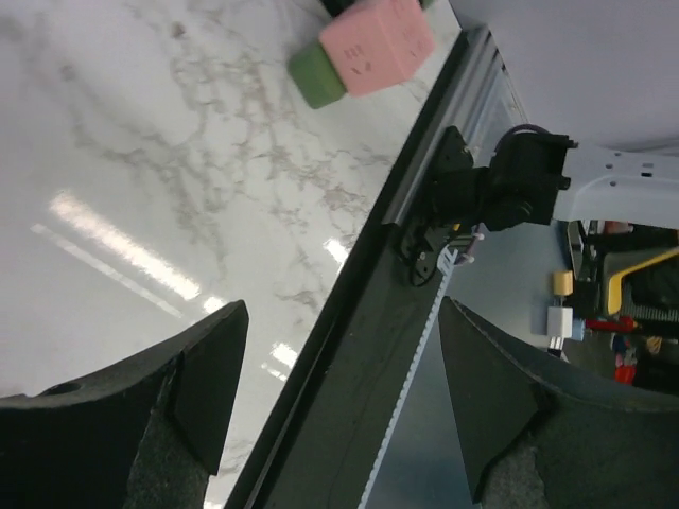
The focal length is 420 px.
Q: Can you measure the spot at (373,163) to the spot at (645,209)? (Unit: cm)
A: 24.9
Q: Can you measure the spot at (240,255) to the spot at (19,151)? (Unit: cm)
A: 14.6
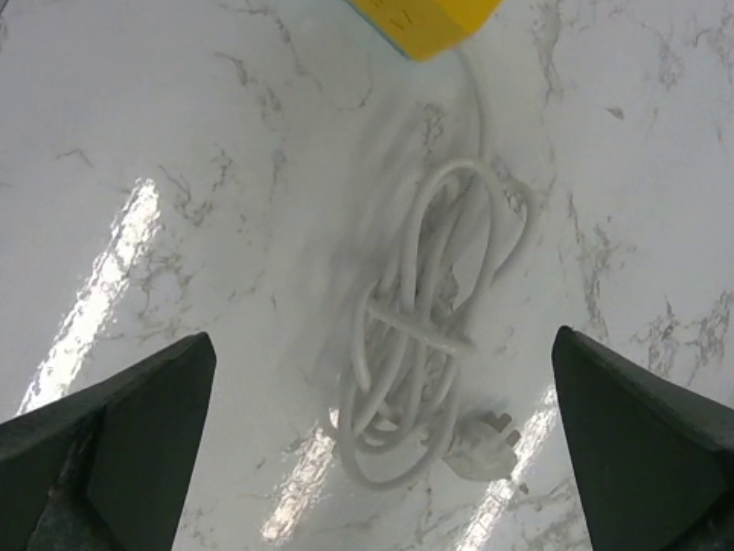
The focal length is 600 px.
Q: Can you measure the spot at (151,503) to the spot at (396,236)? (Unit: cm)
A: 22.9
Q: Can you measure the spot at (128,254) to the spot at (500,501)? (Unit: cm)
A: 26.3
